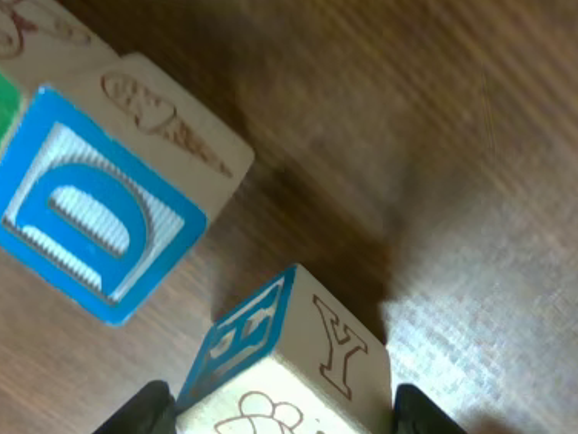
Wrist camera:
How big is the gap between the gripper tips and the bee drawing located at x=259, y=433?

Roughly 0.8 cm

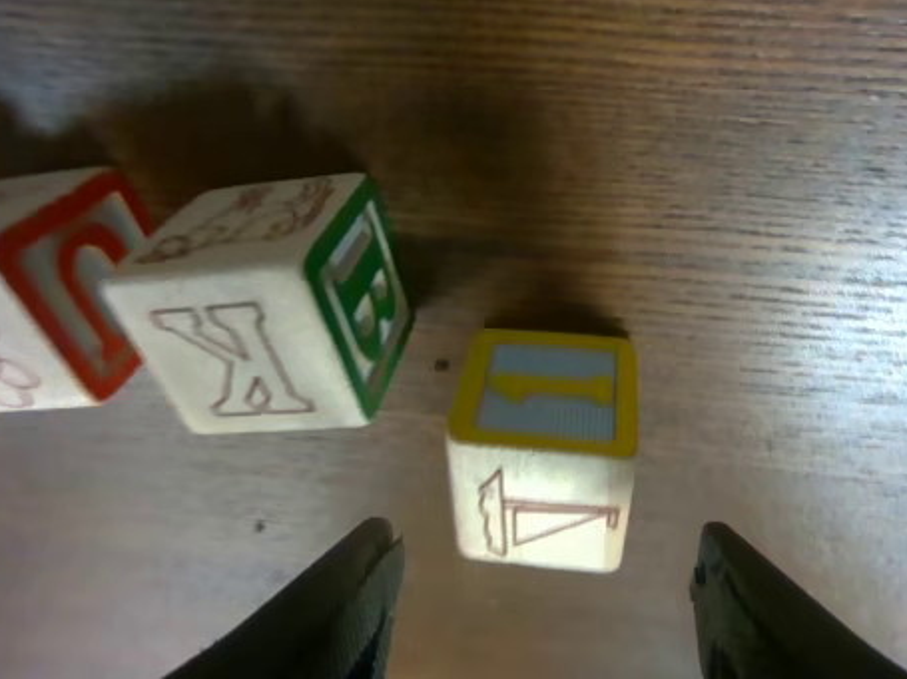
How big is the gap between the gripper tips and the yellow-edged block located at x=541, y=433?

Roughly 1.8 cm

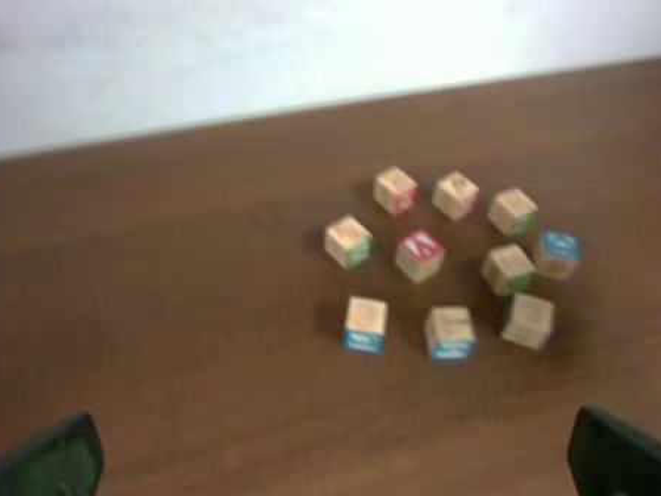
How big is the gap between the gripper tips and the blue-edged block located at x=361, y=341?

Roughly 29.2 cm

